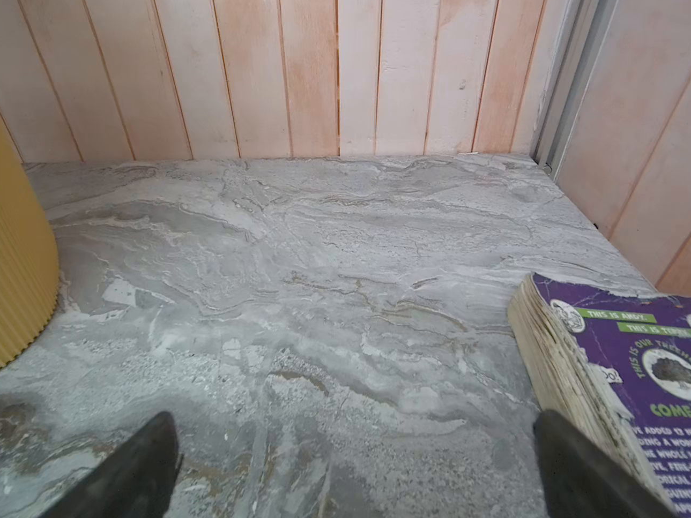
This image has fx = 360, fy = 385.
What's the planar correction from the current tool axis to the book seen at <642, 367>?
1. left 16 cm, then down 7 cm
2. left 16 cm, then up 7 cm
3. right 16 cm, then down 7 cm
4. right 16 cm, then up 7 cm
3.

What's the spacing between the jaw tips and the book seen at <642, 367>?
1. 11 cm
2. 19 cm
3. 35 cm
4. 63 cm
2.

